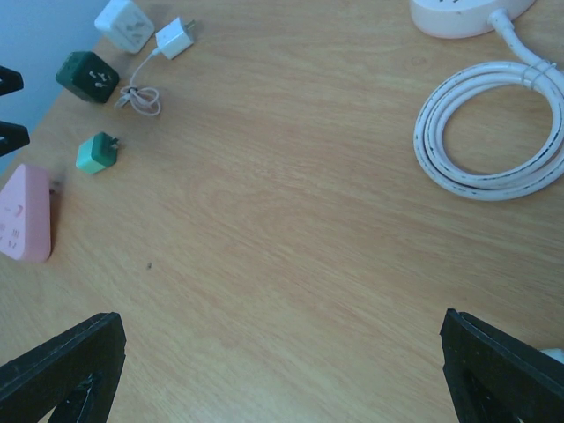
The plug located at [174, 37] has a width of 1.6 in.
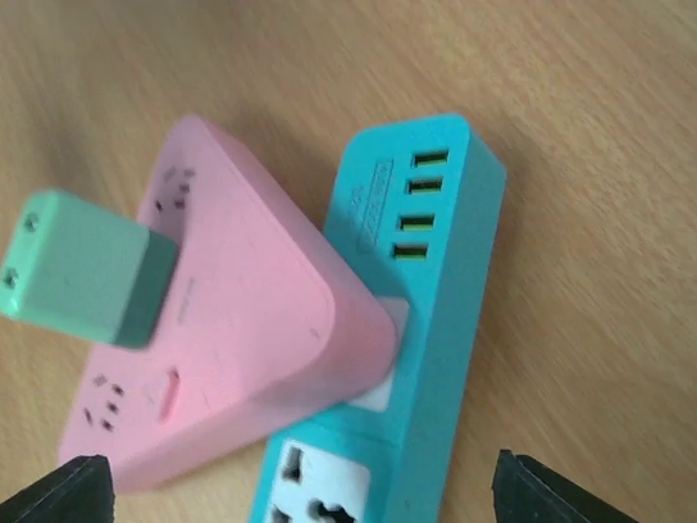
The small green plug located at [85, 272] has a width of 1.9 in.
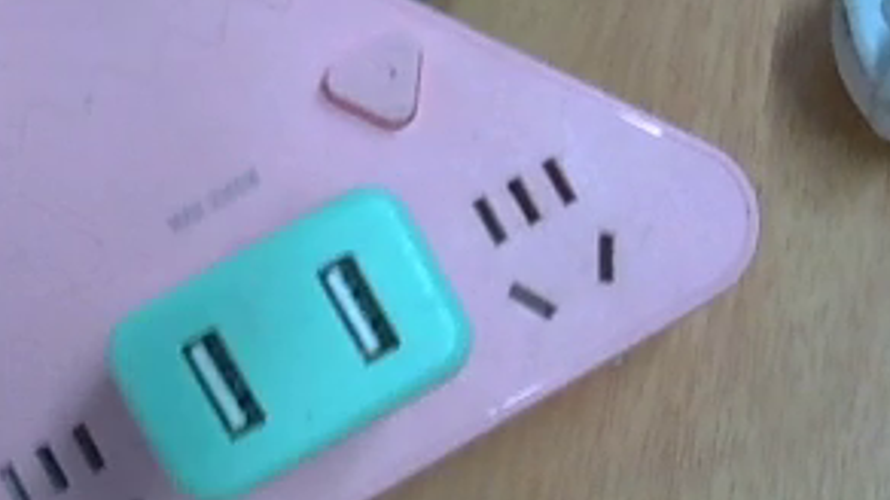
The mint green plug located at [330, 321] has a width of 1.0 in.
